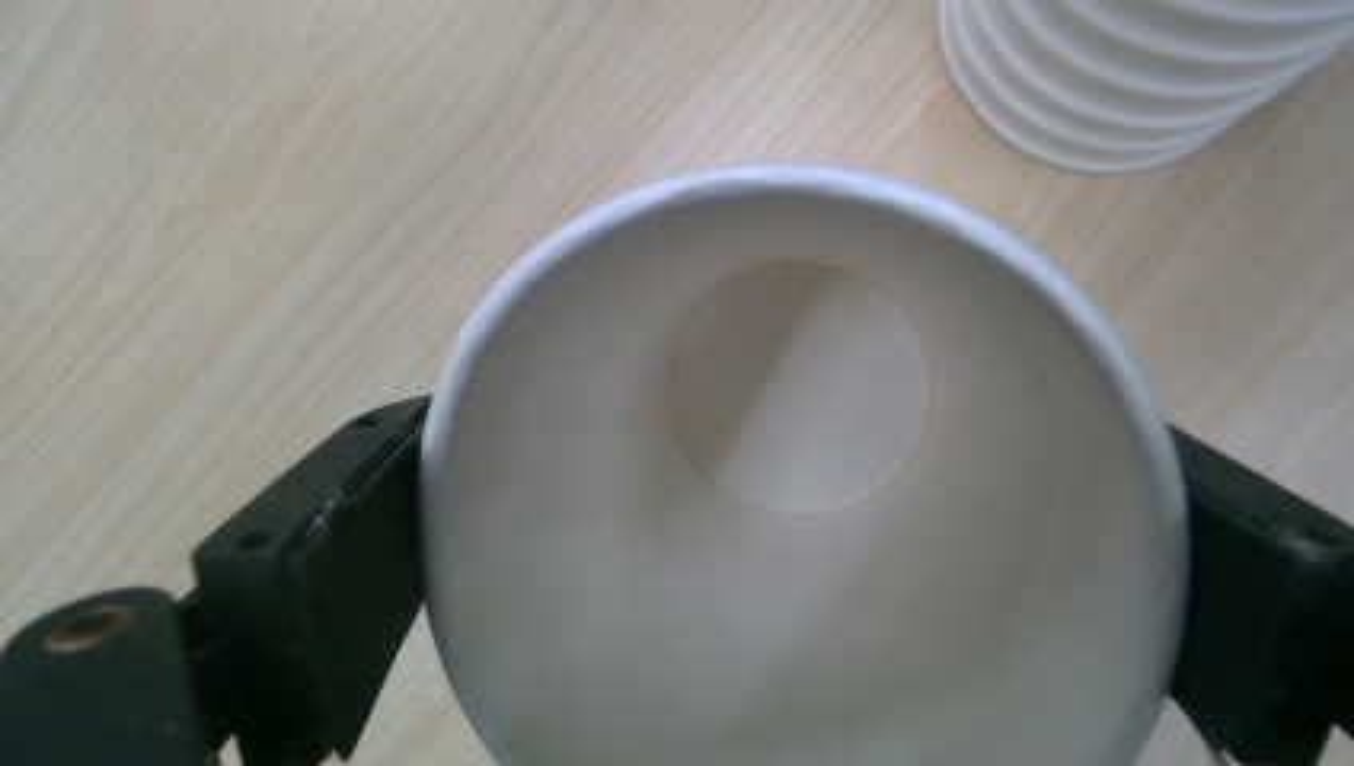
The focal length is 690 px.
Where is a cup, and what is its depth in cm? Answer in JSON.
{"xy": [799, 480], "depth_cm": 14.2}
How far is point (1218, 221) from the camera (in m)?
0.18
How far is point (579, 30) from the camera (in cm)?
20.2
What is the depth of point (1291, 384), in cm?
17.2
